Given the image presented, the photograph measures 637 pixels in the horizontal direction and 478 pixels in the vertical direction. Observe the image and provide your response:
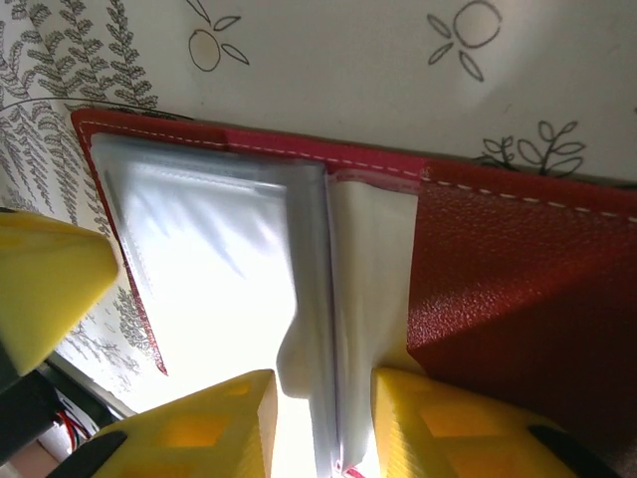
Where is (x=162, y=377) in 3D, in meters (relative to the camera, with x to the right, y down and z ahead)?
(-0.074, 0.065, 0.181)

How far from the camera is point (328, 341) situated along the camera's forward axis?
0.288 ft

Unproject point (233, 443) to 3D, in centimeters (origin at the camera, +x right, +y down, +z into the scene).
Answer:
(-1.4, 3.2, 6.0)

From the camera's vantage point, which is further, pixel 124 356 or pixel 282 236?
pixel 124 356

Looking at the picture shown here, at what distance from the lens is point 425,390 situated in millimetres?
76

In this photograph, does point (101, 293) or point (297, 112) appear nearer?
point (297, 112)

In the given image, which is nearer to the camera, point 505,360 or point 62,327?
point 505,360

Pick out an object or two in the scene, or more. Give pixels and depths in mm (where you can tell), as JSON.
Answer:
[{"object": "card holder", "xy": [518, 299], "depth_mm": 62}, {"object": "clear sleeves", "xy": [219, 259]}]

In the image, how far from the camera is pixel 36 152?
143 mm

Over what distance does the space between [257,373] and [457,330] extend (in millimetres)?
44

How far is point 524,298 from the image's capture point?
0.200ft

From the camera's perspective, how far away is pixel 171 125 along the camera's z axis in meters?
0.09

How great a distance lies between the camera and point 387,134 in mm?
64

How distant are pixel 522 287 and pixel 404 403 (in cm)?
3.0

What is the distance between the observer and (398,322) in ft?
0.26

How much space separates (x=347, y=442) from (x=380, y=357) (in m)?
0.03

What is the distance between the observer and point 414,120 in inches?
2.39

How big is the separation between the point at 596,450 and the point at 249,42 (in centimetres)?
9.5
